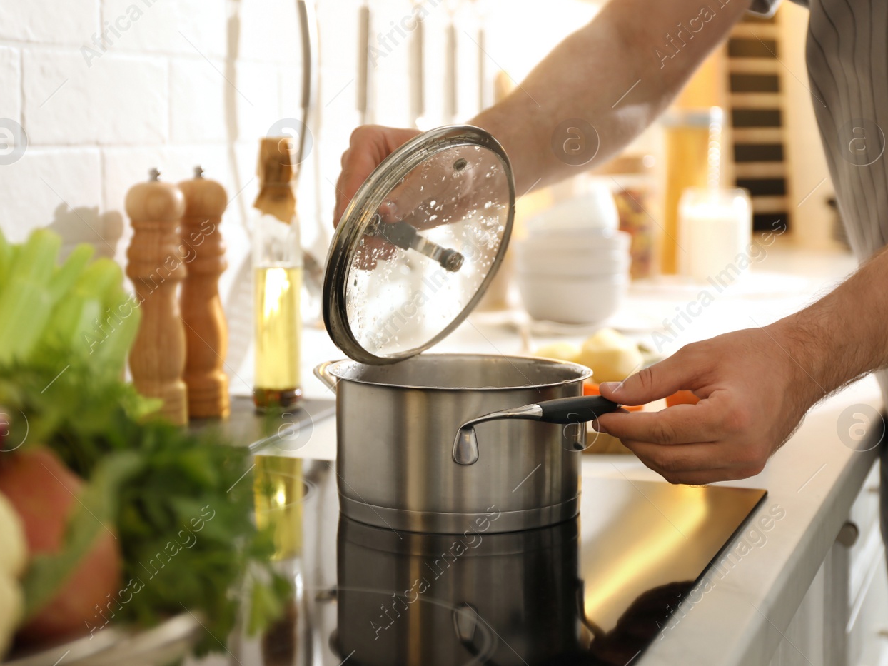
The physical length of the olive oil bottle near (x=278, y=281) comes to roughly 0.24 m.
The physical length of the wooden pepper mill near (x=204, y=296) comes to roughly 0.21 m.
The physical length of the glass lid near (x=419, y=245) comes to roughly 0.18 m.
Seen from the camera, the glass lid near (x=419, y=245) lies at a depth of 1.08 m.
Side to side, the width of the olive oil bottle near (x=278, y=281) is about 0.04 m.
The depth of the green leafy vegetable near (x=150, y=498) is 0.70 m.
